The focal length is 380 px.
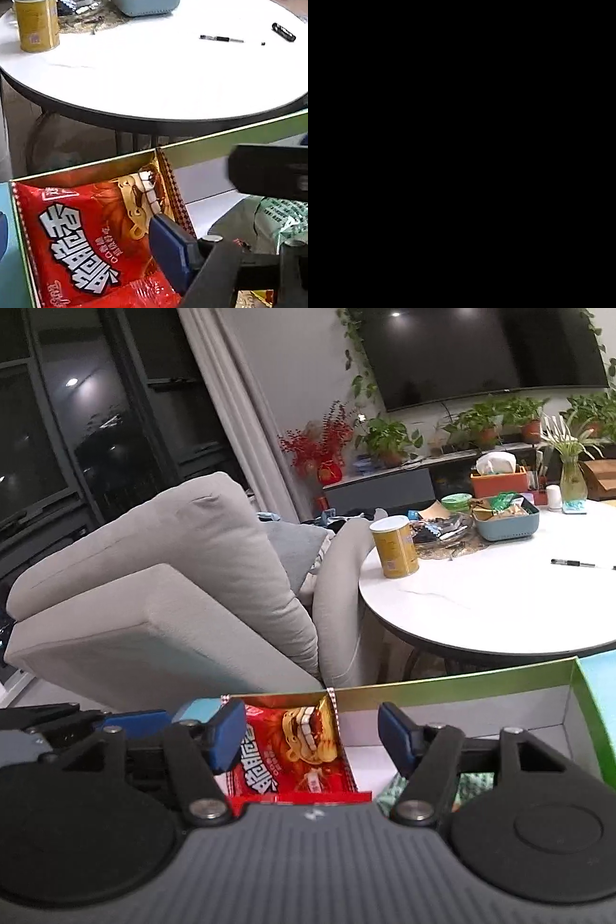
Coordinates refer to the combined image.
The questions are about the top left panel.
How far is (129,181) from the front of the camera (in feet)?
0.748

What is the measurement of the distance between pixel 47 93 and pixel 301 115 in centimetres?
41.8

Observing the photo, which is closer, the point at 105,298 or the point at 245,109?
the point at 105,298

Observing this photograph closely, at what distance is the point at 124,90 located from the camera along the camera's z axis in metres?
0.602

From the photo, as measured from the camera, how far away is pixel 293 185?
11.9 centimetres

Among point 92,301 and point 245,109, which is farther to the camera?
point 245,109

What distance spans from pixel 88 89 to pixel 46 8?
0.194 m

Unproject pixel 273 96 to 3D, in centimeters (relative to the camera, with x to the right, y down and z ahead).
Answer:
(20.5, -9.3, 61.5)

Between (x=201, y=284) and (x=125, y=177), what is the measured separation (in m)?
0.155

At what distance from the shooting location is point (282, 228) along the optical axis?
21.2 cm

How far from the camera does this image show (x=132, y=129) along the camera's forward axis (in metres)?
0.563

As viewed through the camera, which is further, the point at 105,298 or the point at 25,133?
the point at 25,133

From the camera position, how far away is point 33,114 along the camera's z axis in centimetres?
118.8

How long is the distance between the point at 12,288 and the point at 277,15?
911 millimetres

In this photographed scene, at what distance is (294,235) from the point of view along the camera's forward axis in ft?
0.697

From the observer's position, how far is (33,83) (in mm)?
610

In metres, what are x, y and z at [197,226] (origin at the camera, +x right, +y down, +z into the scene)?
(0.035, 0.055, 0.287)
